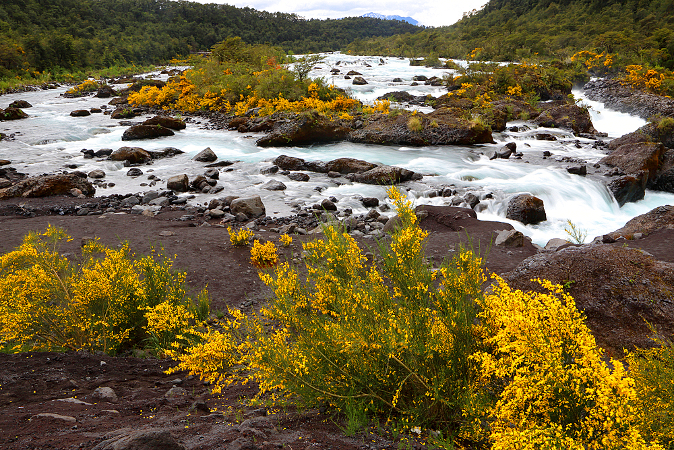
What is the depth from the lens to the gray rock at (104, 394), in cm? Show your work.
Opposite edges: (93, 392), (117, 398)
Real size parallel to the image plane ≈ 19.8 cm
Apparent size = √((117 − 93)² + (398 − 392)²) = 25 px
Focal length ≈ 380 px
Depth = focal length × real size / apparent size = 380 × 19.8 / 25 = 301.0 cm
